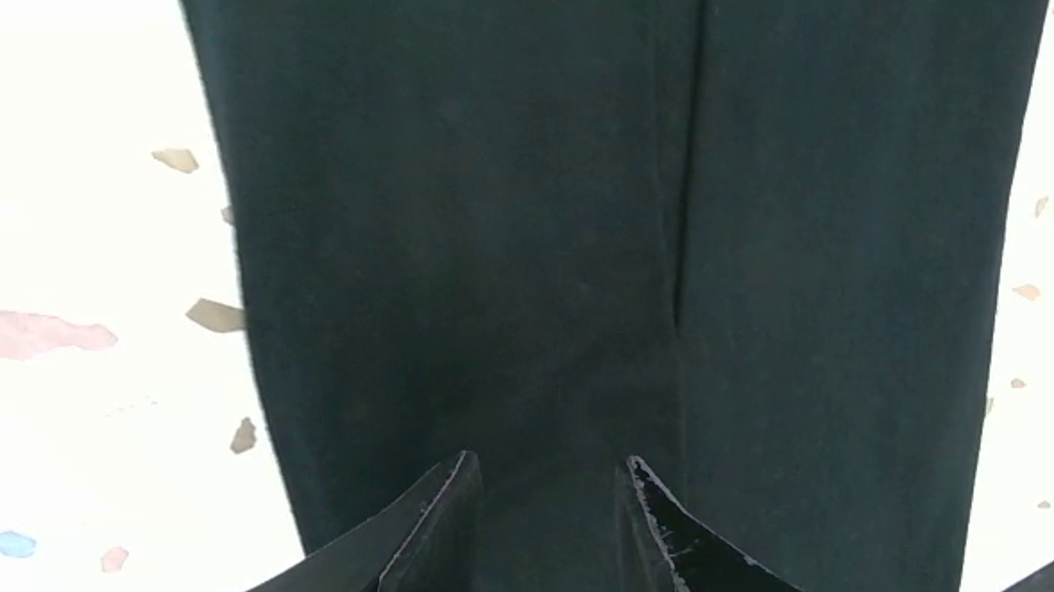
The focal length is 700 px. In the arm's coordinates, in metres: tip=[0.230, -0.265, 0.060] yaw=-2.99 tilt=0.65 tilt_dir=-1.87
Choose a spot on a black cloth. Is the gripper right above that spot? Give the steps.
Black cloth: at (598, 188)
Going straight down, the gripper lands at: (495, 393)
Offset right in the picture ≈ 0.030 m
Offset up in the picture ≈ 0.055 m
Picture right, in the arm's axes = (cos(yaw), sin(yaw)) = (cos(-2.99), sin(-2.99)) = (-0.989, -0.151)
Picture up, in the arm's axes = (-sin(yaw), cos(yaw)) = (0.151, -0.989)
Move = offset right · picture right + offset up · picture up = 0.030 · (-0.989, -0.151) + 0.055 · (0.151, -0.989) = (-0.021, -0.059) m
Target = tip + move = (0.230, -0.265) + (-0.021, -0.059) = (0.209, -0.324) m
Length of the move = √((-0.021)² + (-0.059)²) = 0.063 m
Lined up (within 0.02 m)? 0.063 ≥ 0.02, so no
